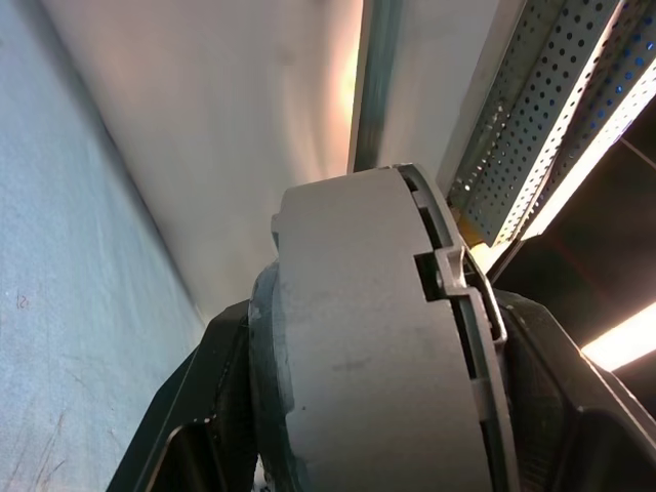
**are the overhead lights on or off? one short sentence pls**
The overhead lights are on.

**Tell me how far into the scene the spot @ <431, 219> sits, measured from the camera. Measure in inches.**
The spot @ <431, 219> is at a depth of 3.1in.

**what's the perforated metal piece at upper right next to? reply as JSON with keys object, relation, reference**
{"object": "perforated metal piece", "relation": "next to", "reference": "pale wall panel"}

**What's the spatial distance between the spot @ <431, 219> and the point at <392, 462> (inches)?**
The spot @ <431, 219> and the point at <392, 462> are 1.7in apart.

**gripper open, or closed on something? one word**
closed

